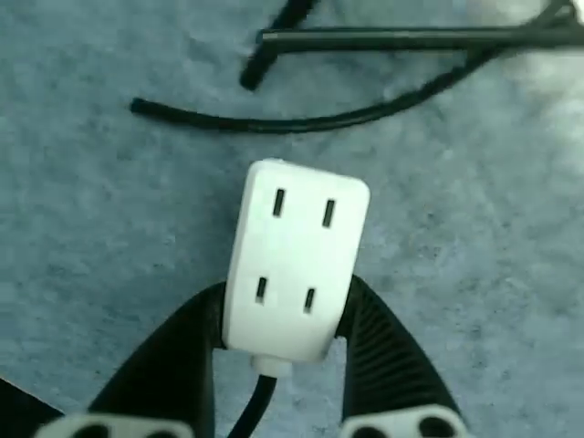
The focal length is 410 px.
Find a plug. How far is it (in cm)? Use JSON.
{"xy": [301, 213], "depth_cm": 10.5}
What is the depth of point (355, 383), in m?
0.088
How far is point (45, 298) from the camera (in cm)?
18.3
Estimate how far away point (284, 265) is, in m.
0.108
